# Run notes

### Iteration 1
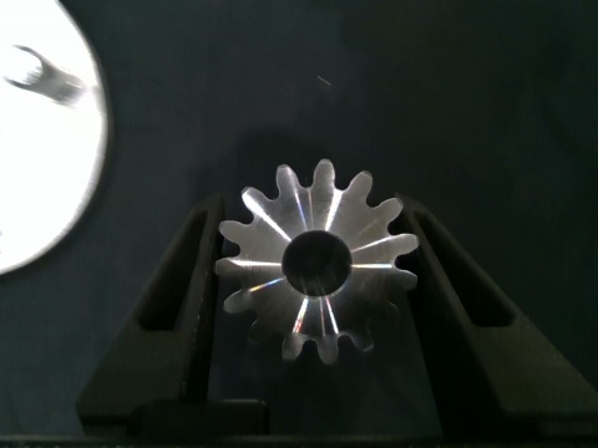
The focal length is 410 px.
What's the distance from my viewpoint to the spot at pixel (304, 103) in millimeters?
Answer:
~171mm.
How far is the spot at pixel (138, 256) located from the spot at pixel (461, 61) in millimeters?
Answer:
~162mm.
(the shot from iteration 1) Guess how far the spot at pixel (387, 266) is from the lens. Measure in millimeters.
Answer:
~94mm.

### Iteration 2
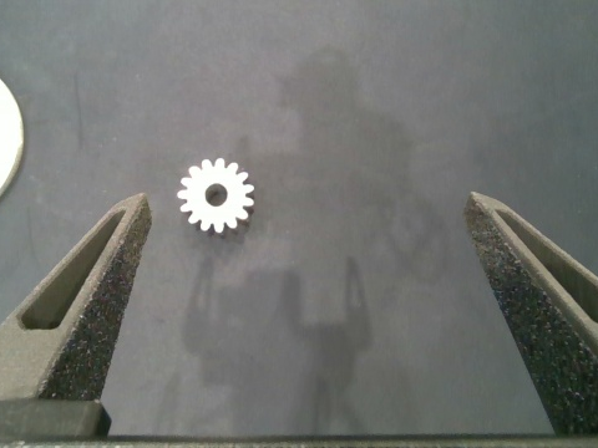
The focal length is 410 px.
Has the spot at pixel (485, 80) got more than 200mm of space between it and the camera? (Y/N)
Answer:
Y.
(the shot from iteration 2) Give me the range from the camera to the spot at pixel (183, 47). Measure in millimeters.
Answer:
~308mm.
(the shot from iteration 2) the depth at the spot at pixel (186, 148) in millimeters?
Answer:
~299mm.
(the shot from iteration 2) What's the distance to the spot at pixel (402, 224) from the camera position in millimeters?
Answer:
~309mm.
